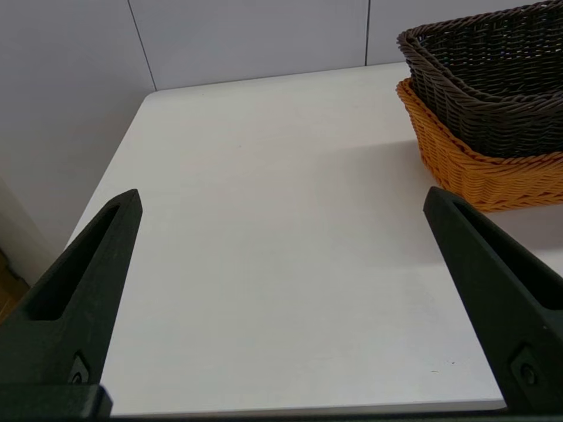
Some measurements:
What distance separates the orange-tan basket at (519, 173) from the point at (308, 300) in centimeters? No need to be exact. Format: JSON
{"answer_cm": 22}

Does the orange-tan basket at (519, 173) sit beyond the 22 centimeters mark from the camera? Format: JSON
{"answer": true}

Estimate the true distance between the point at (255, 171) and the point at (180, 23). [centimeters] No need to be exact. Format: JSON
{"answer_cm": 31}

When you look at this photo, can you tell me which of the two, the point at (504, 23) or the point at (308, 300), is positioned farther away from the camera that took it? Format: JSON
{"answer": "point at (504, 23)"}

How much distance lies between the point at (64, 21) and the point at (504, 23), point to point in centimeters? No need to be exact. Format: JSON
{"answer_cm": 62}

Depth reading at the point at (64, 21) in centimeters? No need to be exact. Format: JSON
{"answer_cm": 58}

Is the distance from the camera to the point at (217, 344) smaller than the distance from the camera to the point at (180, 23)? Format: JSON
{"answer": true}

